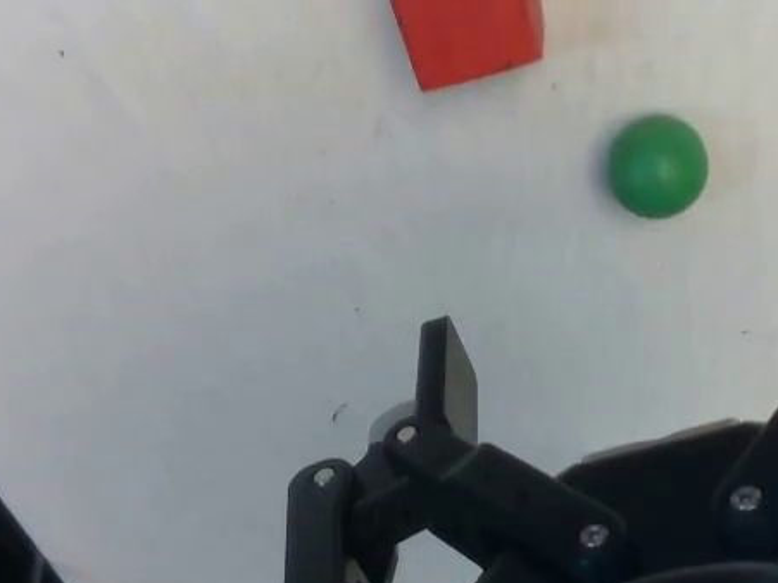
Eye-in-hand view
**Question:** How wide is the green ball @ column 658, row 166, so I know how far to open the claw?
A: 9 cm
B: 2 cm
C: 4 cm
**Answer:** C

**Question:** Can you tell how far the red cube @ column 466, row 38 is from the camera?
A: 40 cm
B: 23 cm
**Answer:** A

